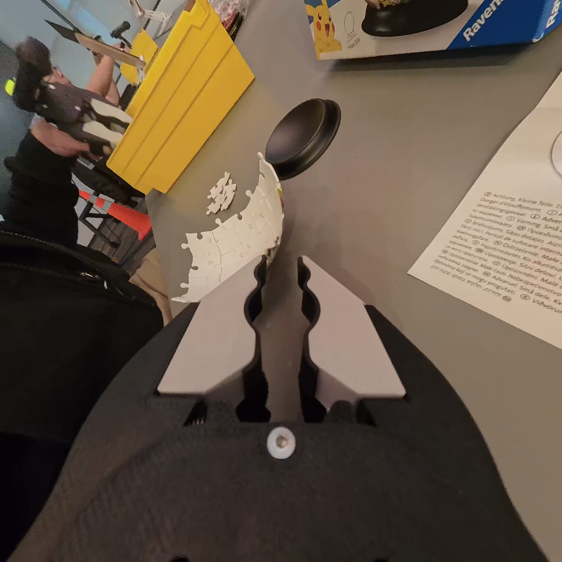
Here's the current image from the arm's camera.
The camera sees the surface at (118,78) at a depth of 241cm.
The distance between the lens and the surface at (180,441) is 5cm.
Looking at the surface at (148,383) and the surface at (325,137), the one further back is the surface at (325,137).
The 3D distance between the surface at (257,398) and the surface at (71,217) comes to 56cm.
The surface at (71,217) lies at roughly 48cm from the camera.
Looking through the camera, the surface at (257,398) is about 17cm away.
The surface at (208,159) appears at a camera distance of 39cm.
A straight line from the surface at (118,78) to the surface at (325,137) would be 340cm long.
